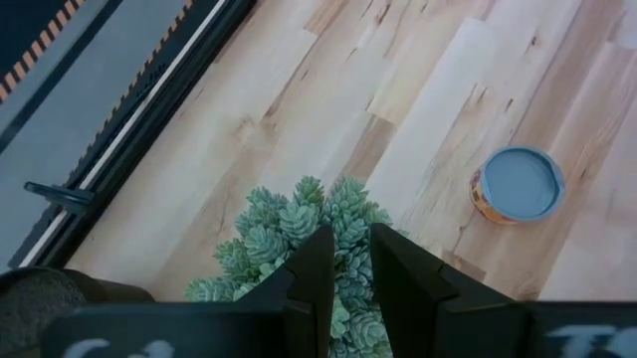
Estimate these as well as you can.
How broad is the blue-topped can, in mm? Number only.
70
Is the plant farther from the camera than the blue-topped can, or is it the other way around?
blue-topped can
